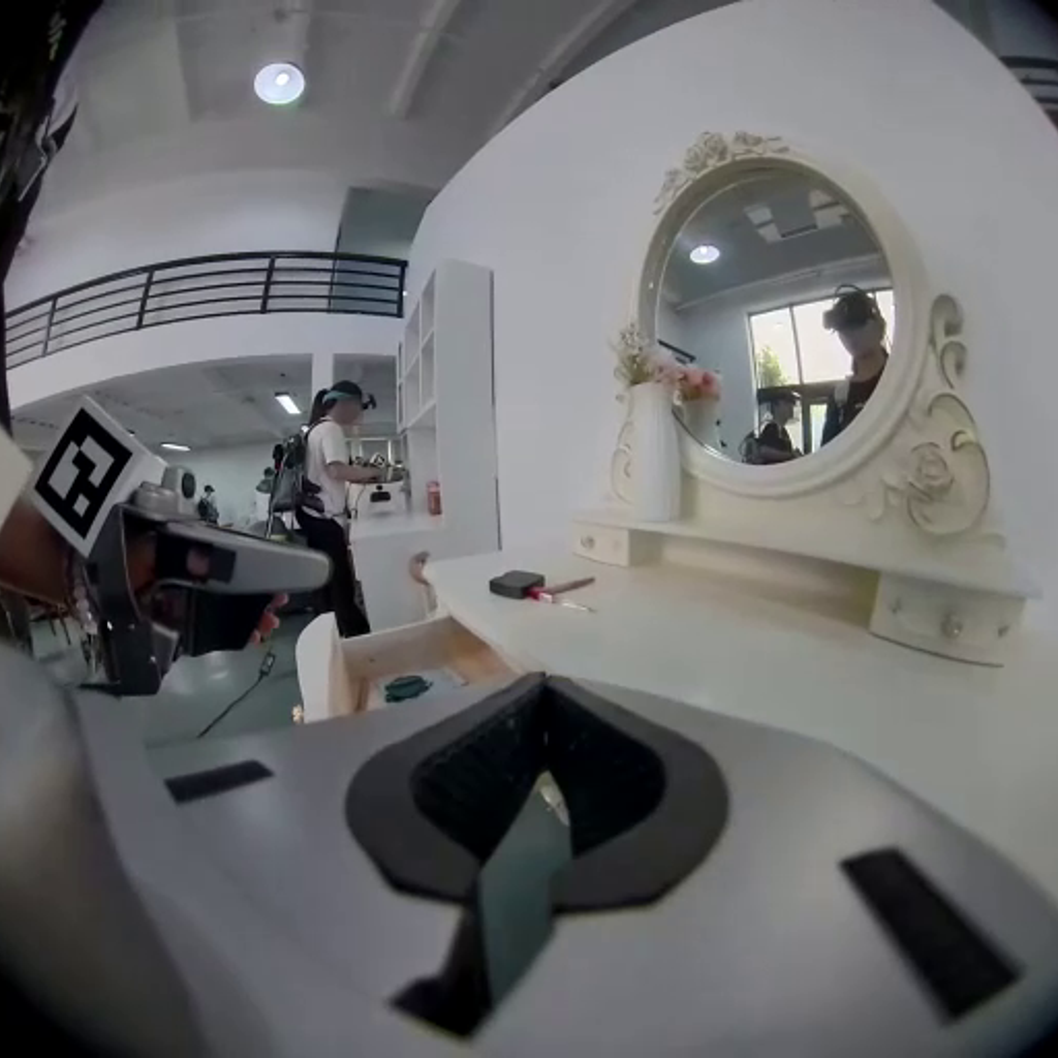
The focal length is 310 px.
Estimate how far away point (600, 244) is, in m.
0.631
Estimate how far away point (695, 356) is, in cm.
53.3
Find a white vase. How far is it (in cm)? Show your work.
Location: (654, 447)
Endpoints: (655, 383), (655, 521)
Span in pixels = 521 − 383 = 138 px
Physical span ≈ 23.9 cm
Distance = focal length × physical span / span in pixels = 310 × 23.9 / 138 = 53.7 cm
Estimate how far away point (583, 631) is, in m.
0.348
